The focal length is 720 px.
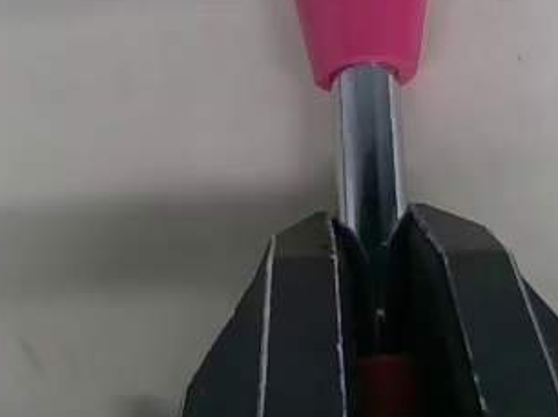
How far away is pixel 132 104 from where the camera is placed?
11.6 centimetres

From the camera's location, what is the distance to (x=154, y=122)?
4.50 inches

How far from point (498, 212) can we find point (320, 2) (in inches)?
1.59

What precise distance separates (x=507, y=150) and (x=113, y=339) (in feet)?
0.21

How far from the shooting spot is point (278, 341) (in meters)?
0.07

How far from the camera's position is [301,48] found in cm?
11.5

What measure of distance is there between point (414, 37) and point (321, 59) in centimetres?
1.4

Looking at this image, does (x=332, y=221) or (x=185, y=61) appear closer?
(x=332, y=221)

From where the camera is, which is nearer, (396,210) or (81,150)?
(396,210)

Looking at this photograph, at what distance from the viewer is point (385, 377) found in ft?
0.27

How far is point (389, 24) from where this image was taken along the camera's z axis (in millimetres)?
102

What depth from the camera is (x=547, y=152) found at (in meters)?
0.10

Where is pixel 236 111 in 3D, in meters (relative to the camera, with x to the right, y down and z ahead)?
(-0.007, -0.015, 0.113)

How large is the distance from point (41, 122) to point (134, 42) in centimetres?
2.0

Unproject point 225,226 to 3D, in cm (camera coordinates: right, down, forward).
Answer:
(-0.8, 0.3, 10.8)

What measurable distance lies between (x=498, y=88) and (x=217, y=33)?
4.6 centimetres

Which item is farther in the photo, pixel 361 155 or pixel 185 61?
pixel 185 61

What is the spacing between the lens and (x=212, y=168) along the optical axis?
0.11 meters

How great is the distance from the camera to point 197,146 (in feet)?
0.37

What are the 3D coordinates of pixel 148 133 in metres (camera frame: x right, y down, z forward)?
(-0.021, -0.012, 0.114)
